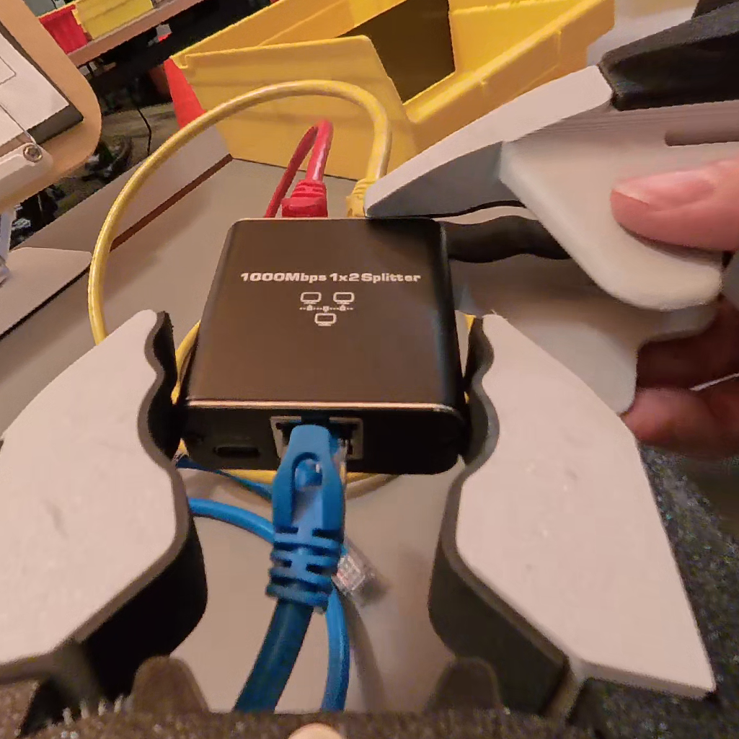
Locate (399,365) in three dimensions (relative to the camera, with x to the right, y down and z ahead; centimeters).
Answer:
(0.5, -0.1, 10.9)

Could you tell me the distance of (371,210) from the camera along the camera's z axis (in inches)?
5.40

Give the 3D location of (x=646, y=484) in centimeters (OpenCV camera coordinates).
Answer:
(3.8, 1.6, 8.6)

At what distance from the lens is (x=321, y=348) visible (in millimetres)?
112

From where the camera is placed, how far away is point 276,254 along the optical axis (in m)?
0.131

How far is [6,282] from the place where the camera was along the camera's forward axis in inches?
19.29

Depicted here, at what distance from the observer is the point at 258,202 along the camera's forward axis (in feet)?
1.535

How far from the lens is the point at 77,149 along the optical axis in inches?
15.74

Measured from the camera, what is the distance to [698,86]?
0.411 ft

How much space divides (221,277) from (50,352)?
312 mm

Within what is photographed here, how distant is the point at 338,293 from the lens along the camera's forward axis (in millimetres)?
122

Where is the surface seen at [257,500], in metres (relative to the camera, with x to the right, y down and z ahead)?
(-0.047, 0.053, 0.230)

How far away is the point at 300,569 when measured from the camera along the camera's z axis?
3.71 inches

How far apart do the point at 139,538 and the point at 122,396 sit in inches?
1.23
